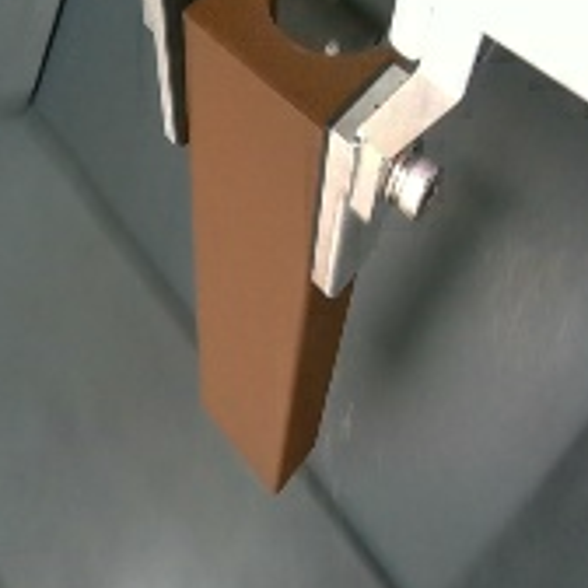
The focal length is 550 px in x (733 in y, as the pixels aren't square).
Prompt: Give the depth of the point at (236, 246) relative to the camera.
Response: 0.16 m.

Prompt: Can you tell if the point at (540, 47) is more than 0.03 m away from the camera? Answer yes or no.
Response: Yes.

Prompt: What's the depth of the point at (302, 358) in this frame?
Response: 0.16 m.

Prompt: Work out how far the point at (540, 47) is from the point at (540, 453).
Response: 0.31 m.

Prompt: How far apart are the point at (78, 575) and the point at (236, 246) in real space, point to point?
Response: 0.30 m.

